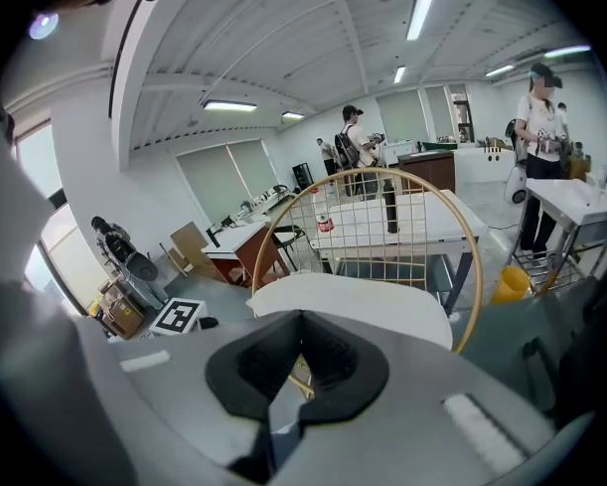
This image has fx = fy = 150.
range to the spot at 207,116 = 228 centimetres
the spot at 373,122 to the spot at 273,119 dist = 342 centimetres
measured distance the spot at 207,116 to the spot at 238,140 = 187 centimetres
sensor-to-spot at 273,119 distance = 436 centimetres
sensor-to-spot at 218,145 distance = 343 centimetres
measured distance the spot at 218,145 to the spot at 396,124 = 561 centimetres
